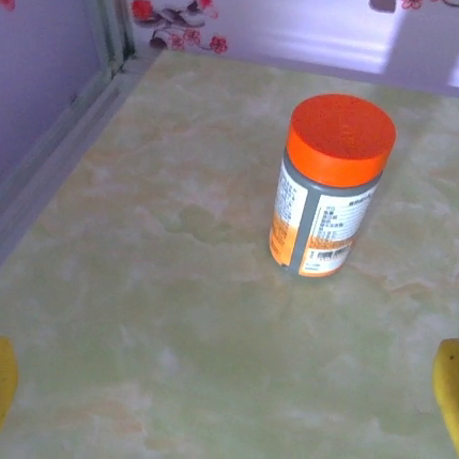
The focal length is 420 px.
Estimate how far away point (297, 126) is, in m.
0.20
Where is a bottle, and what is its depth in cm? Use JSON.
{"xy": [331, 192], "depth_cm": 20.8}
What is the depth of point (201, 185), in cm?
32.9
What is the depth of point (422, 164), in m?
0.34
